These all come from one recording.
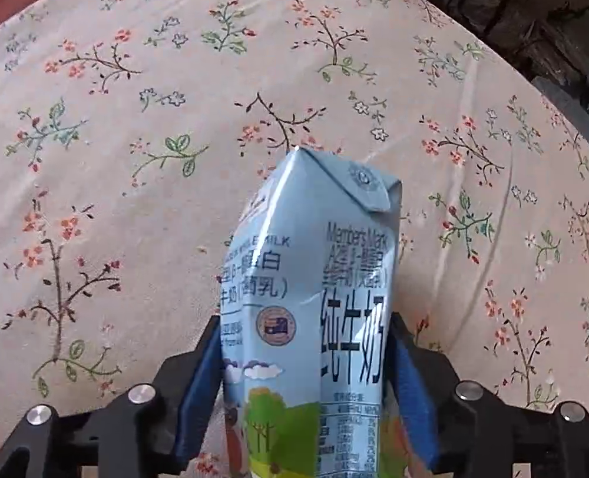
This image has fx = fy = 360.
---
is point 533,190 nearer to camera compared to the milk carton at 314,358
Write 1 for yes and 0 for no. 0
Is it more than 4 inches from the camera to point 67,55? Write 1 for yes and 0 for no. 1
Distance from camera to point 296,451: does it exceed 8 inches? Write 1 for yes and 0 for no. 0
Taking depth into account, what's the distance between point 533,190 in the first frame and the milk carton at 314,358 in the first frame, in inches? 7.5
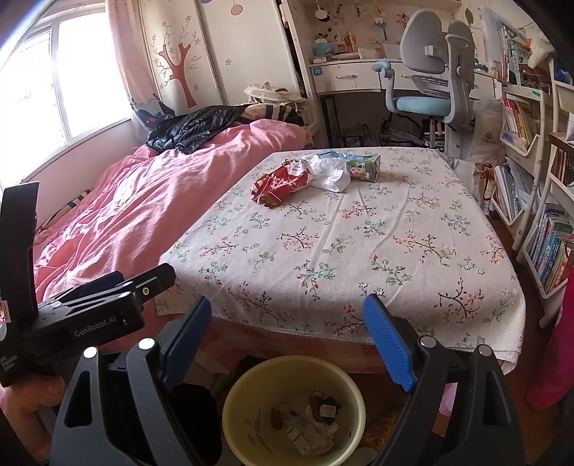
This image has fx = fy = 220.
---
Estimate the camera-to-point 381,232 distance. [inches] 10.4
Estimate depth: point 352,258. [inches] 9.4
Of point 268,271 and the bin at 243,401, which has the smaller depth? point 268,271
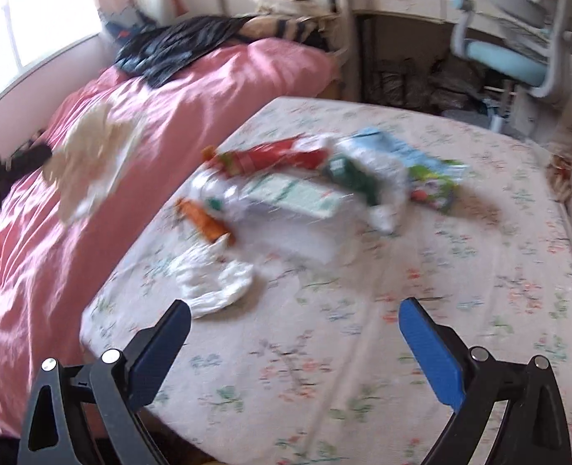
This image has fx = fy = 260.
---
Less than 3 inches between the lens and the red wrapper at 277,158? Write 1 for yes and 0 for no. 0
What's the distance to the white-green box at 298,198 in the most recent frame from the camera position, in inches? 7.3
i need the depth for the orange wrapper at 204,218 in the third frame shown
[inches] 9.4
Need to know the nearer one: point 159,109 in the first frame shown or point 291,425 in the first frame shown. point 291,425 in the first frame shown
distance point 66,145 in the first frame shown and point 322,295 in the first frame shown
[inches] 5.1
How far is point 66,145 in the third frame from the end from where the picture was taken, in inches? 5.3
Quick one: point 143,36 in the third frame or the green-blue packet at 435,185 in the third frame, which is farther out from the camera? point 143,36 in the third frame
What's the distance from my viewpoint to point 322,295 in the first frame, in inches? 3.8
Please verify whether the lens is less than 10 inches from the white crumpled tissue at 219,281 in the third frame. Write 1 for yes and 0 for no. 1
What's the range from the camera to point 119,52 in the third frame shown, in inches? 33.0
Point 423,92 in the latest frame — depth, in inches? 43.5
